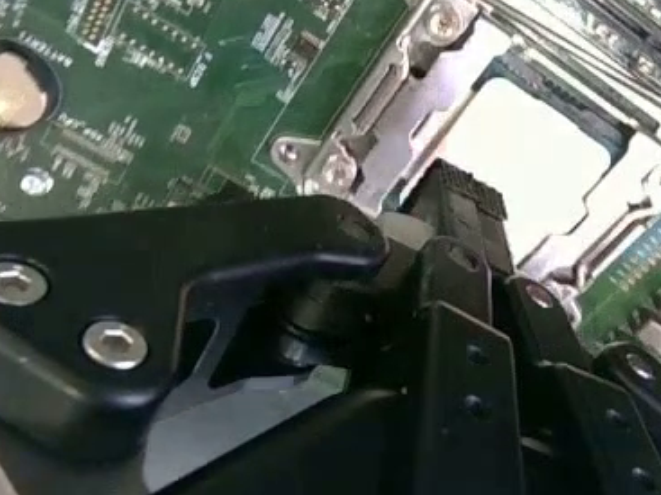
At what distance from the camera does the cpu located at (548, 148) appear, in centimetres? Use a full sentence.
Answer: From where the picture was taken, the cpu located at (548, 148) is about 17.3 centimetres away.
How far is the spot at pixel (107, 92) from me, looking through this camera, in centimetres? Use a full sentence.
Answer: The z-distance from the camera to the spot at pixel (107, 92) is 18.7 centimetres.
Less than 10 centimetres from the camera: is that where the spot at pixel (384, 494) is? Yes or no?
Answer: Yes.
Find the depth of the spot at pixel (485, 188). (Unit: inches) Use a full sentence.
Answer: From the viewpoint of this photo, the spot at pixel (485, 188) is 6.3 inches away.
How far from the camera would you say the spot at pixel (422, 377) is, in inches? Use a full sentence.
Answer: The spot at pixel (422, 377) is at a depth of 3.4 inches.
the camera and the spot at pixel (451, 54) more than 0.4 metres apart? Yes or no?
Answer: No.
